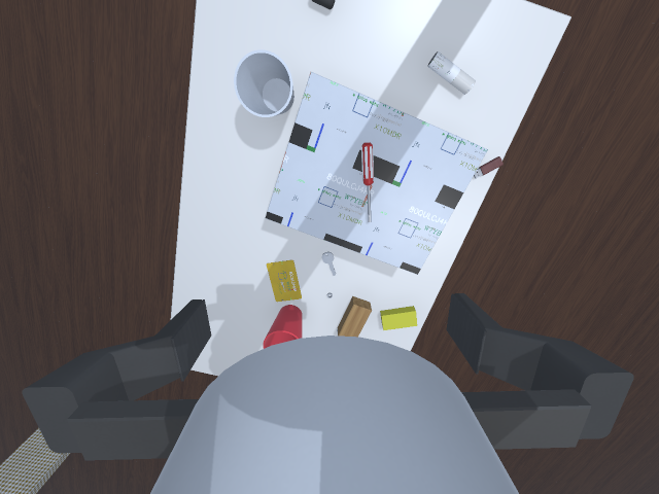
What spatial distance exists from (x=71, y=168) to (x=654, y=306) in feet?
10.416

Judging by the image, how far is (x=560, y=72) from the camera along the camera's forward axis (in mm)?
1169

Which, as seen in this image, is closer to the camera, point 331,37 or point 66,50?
point 331,37

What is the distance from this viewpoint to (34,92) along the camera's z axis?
1.235m

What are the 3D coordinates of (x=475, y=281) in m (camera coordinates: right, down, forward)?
(0.803, 0.190, 1.530)

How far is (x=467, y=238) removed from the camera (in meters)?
1.440

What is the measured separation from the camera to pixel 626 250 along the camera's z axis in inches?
57.00

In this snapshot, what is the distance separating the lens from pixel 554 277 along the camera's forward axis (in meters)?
1.511

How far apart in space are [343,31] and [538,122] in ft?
4.155

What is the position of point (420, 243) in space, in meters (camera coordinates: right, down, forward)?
(0.138, -0.005, 0.419)

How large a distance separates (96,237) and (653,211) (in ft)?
9.342

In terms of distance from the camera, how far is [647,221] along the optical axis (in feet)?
4.563

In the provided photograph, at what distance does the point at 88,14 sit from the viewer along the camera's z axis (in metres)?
1.129

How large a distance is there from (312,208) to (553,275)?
1.674 metres

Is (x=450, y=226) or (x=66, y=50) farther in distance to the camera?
(x=66, y=50)

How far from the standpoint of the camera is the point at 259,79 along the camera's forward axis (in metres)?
0.395

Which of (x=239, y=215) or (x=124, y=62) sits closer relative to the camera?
(x=239, y=215)
